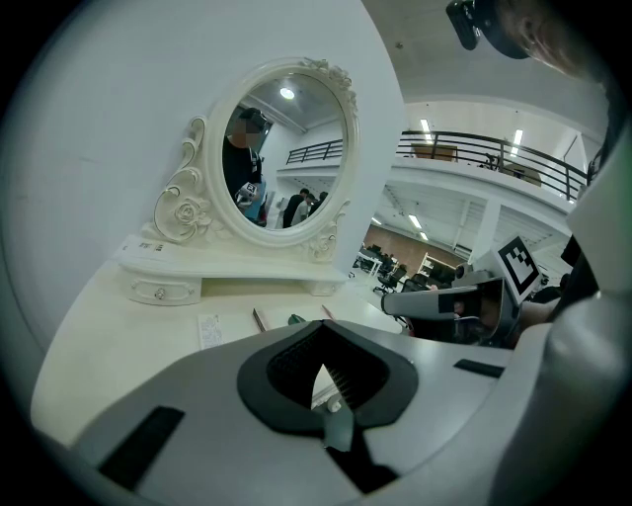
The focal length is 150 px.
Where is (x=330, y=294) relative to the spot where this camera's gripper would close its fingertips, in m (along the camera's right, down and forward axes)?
(0.053, 0.140, 0.511)

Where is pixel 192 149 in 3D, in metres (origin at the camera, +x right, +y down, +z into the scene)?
(-0.296, -0.237, 0.257)

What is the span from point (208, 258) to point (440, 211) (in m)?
4.18

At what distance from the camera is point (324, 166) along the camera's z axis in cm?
404.2

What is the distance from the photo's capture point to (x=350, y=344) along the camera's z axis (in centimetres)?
7.4

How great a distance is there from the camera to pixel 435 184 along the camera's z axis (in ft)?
6.24

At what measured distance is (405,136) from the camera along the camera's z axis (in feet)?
7.96

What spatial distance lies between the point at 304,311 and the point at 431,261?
518.0 cm

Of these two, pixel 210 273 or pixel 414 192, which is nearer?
pixel 210 273

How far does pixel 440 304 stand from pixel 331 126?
5528mm

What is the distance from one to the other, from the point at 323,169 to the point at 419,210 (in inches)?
112.56

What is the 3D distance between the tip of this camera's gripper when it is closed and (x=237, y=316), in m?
0.31

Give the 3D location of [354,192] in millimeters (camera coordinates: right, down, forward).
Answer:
(181, -269, 674)

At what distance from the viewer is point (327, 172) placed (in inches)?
153.32

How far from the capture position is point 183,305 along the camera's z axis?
267 millimetres

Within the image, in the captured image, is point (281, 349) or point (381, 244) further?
point (381, 244)

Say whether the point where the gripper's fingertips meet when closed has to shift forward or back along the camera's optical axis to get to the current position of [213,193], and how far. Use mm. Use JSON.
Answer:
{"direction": "forward", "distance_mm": 221}

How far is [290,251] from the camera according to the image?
1.877ft

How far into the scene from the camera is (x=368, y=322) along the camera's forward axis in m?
0.52

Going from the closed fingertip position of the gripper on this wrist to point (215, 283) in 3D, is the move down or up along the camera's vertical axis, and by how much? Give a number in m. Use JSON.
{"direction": "down", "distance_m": 0.051}

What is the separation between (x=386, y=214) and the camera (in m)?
4.24

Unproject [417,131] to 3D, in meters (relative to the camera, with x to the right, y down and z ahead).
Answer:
(2.004, -2.318, 2.174)

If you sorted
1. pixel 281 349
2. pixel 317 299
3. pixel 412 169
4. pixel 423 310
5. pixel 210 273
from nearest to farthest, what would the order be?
pixel 281 349, pixel 423 310, pixel 210 273, pixel 317 299, pixel 412 169

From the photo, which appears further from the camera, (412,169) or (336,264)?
(412,169)

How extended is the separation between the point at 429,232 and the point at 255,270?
527.0 centimetres

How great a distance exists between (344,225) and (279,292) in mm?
434

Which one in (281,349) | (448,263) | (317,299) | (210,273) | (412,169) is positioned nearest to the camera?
(281,349)
